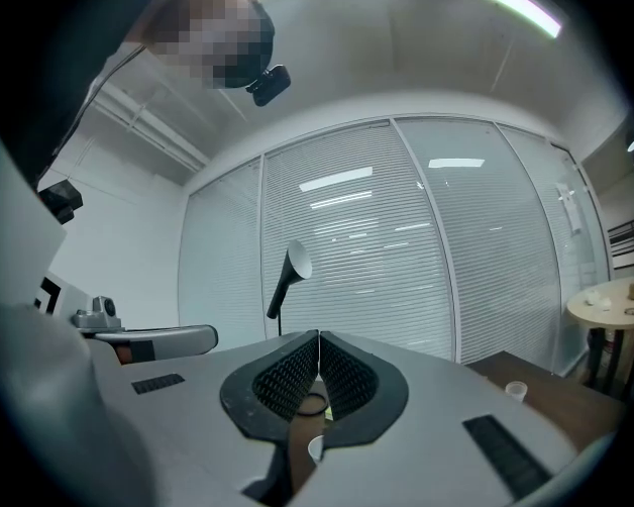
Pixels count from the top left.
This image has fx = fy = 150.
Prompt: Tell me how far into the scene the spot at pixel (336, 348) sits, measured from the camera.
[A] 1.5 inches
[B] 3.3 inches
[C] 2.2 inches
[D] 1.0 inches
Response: B

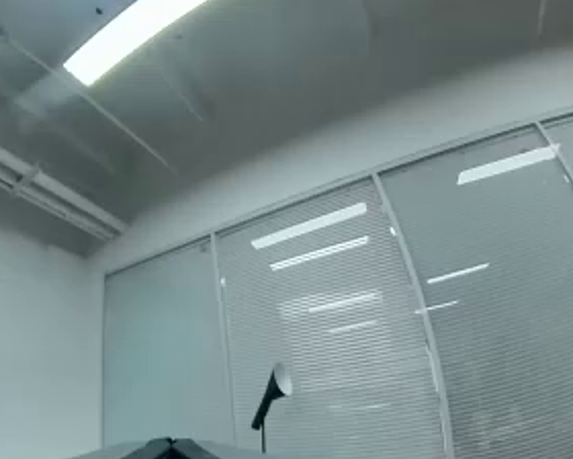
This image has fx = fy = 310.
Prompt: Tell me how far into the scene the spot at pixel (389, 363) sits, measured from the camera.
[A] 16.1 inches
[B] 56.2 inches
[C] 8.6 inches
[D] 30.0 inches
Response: B

